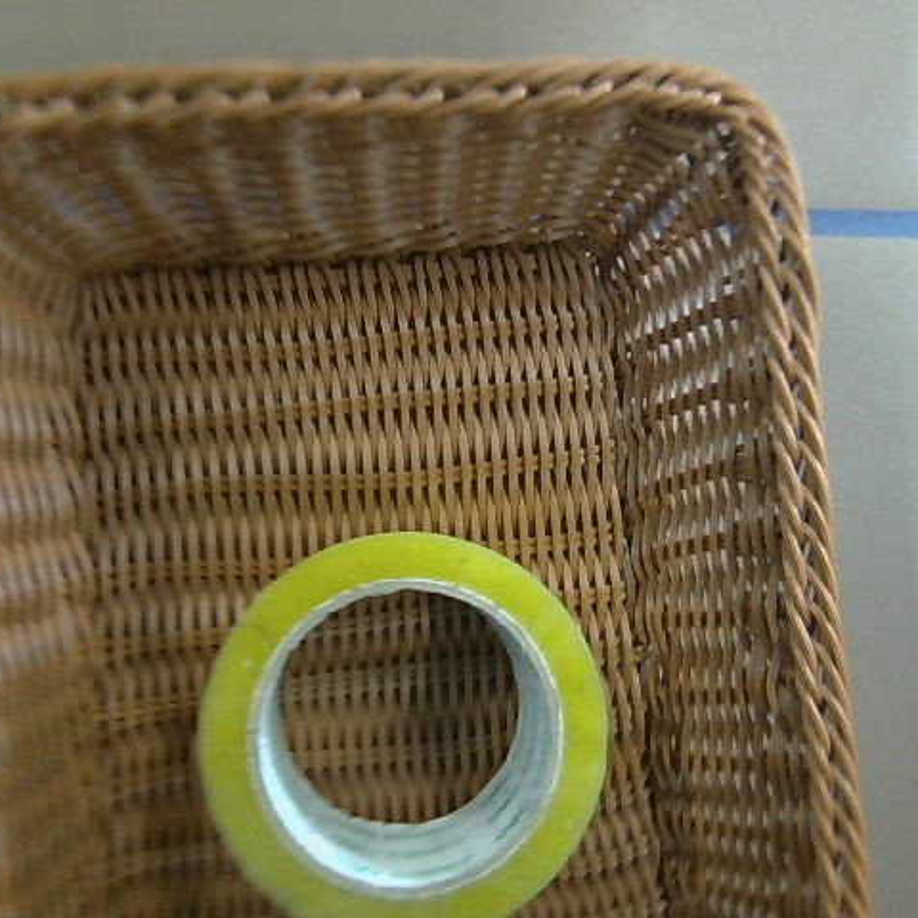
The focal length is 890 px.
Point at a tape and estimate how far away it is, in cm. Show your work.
Position in the image: (322, 861)
Edge pixels: (199, 725), (605, 725)
Span in pixels = 605 - 199 = 406 px
True span ≈ 11.3 cm
Distance from the camera = focal length * true span / span in pixels = 890 * 11.3 / 406 = 24.8 cm
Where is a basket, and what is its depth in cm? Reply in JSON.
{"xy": [199, 326], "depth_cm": 28.0}
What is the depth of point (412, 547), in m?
0.250
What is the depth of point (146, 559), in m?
0.275
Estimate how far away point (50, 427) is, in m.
0.264
